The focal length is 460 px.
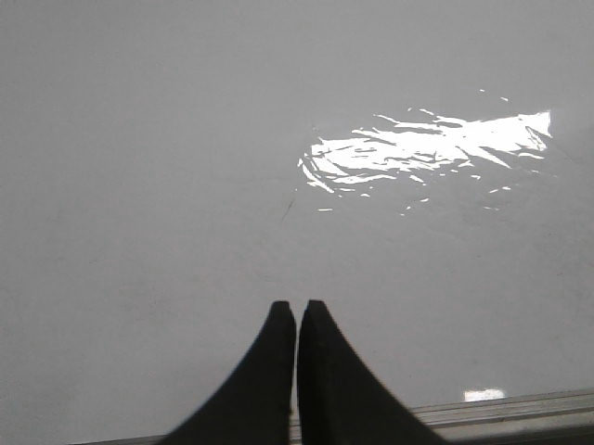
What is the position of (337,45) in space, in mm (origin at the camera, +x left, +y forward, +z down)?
(-28, 329, -113)

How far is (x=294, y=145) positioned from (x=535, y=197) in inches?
5.95

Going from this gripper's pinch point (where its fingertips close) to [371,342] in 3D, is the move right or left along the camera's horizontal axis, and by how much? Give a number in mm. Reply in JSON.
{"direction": "right", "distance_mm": 40}

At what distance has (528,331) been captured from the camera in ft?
0.808

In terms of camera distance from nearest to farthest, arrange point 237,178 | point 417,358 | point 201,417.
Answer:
point 201,417 → point 417,358 → point 237,178

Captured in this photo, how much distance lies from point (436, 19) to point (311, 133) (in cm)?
13.1

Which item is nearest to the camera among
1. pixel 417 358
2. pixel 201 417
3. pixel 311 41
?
pixel 201 417

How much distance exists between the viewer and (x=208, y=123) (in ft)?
1.012

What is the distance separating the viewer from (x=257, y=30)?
13.25 inches

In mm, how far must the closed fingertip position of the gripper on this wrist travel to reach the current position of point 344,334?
141

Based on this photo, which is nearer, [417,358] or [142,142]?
[417,358]

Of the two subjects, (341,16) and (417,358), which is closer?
(417,358)

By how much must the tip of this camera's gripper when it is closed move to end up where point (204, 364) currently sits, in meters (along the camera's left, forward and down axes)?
(0.049, 0.128, 0.053)

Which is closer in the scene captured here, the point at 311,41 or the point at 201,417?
the point at 201,417

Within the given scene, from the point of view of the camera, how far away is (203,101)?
0.315m

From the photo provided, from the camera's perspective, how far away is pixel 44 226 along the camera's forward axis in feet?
0.907

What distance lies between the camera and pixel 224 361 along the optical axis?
24.5cm

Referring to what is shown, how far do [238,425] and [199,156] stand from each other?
0.248m

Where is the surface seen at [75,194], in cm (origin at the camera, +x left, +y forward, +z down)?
(13.8, 28.7, -0.6)

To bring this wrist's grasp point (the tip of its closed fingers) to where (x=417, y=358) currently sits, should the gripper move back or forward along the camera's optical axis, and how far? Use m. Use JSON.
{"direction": "forward", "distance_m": 0.127}

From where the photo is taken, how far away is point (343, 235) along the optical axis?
27.2 centimetres

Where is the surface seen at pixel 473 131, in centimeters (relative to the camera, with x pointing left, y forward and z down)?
(-11.4, 29.9, -4.7)

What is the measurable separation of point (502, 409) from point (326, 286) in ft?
0.352

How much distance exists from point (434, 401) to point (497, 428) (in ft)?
0.104

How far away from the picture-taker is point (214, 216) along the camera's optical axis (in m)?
0.280

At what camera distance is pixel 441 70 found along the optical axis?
318 millimetres

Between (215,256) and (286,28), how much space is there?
17.7 centimetres
